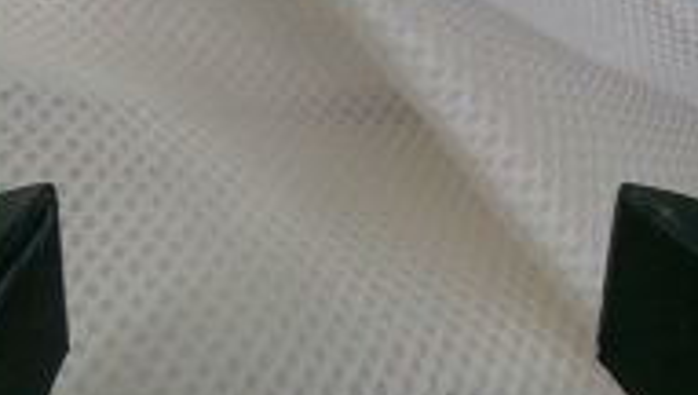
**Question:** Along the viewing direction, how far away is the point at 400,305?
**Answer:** 16.2 centimetres.

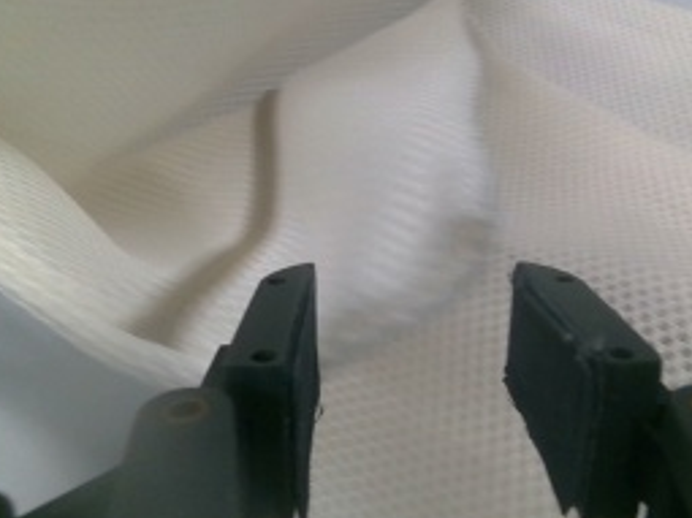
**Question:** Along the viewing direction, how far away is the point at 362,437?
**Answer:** 17.5 centimetres.

